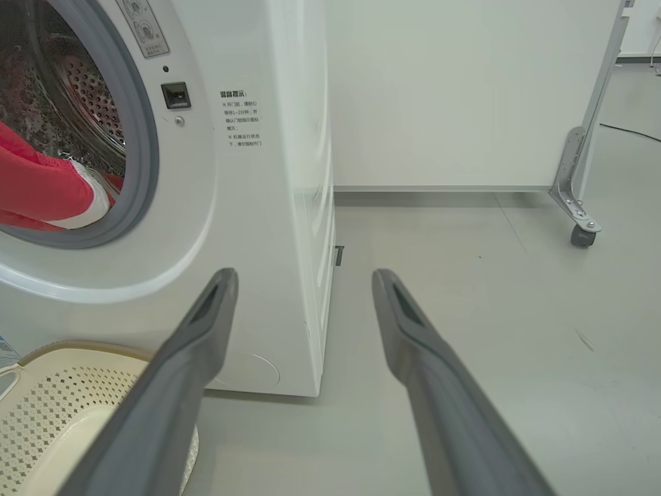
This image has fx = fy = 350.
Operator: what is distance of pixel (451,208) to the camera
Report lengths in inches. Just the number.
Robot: 42.3
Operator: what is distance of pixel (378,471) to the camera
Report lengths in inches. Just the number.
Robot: 18.3
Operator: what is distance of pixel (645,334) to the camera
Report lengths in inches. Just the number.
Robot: 25.5
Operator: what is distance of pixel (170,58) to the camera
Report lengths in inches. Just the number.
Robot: 11.1
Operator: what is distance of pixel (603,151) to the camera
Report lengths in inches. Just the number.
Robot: 53.9
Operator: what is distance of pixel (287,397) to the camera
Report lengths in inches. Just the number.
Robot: 22.1
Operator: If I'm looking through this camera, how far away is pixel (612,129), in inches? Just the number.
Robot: 62.3
